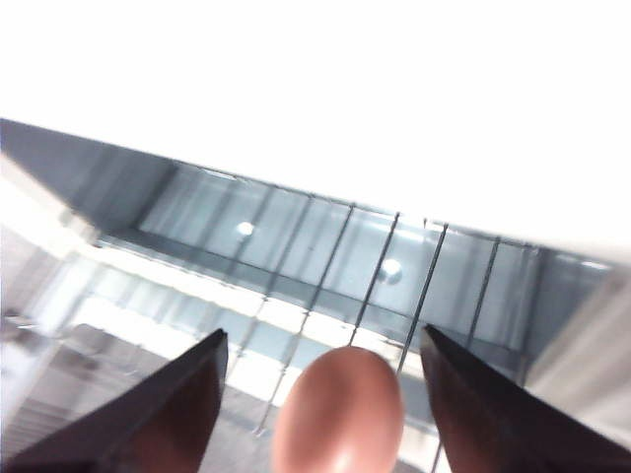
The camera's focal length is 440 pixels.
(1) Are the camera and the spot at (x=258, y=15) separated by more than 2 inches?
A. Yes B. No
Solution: A. Yes
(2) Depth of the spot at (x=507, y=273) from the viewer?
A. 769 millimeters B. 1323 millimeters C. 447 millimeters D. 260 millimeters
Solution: D. 260 millimeters
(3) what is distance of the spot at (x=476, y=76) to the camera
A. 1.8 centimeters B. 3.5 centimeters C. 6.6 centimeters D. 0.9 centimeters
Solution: C. 6.6 centimeters
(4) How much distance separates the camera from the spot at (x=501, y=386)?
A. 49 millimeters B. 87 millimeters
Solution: B. 87 millimeters
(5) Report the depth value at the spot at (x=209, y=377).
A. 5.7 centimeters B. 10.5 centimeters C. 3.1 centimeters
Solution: B. 10.5 centimeters
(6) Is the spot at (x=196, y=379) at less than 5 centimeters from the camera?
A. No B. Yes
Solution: A. No
